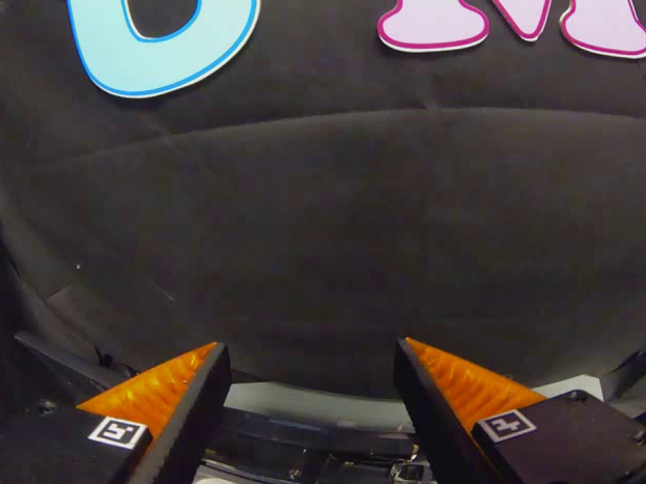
(1) How far is the point at 192,338 from where the picture was taken in inches?
Solution: 27.0 inches from the camera.
(2) How do the point at 590,183 and the point at 391,350 compare, which is closer to the camera?
Solution: It looks like the point at 590,183 is nearer.
(3) In terms of distance to the camera, which is greater: the point at 552,251 or the point at 94,286?
Solution: The point at 94,286 is deeper.
(4) Give me the depth of the point at 116,55. I need it in inches.
Solution: 12.3 inches from the camera.
